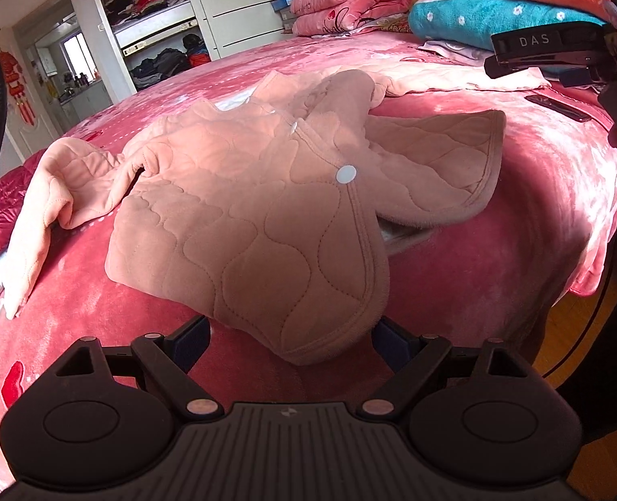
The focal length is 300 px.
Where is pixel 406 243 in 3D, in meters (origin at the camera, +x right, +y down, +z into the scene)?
(0.064, -0.004, 0.188)

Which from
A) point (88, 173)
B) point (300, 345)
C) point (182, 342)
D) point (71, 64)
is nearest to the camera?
point (182, 342)

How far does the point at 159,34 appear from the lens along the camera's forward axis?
1.609 m

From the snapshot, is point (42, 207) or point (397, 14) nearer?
point (42, 207)

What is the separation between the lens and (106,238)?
0.866ft

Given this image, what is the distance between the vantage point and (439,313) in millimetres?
156

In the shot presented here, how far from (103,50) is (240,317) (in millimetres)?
2487

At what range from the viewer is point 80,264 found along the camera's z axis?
0.795ft

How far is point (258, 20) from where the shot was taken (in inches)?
71.02

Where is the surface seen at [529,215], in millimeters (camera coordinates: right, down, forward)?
(175, -26, 188)

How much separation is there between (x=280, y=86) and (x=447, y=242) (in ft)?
1.249

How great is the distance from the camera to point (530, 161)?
23.4cm

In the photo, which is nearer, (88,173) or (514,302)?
(514,302)

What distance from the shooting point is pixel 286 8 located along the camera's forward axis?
1722 mm

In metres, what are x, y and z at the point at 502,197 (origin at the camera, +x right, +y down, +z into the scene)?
(0.159, -0.042, 0.205)

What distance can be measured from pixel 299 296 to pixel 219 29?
2422mm

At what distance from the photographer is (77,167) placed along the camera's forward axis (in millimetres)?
281

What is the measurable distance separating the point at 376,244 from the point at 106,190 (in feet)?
1.096

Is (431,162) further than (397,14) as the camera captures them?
No

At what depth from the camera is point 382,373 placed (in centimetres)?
13.6

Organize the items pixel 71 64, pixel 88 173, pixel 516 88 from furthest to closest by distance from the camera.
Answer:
pixel 71 64
pixel 516 88
pixel 88 173

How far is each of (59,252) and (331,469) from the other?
1.222ft
